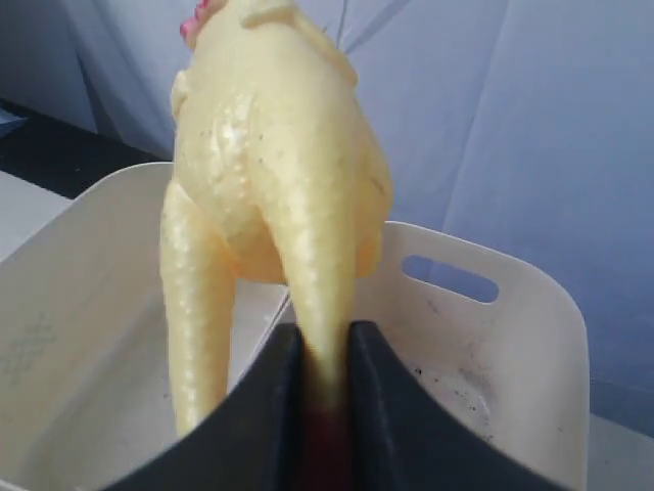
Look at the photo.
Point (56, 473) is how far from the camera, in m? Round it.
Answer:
0.37m
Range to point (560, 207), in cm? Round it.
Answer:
47cm
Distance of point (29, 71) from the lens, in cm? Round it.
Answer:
108cm
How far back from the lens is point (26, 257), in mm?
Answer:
339mm
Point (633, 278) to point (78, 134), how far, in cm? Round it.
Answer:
101cm
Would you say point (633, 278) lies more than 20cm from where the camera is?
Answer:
Yes
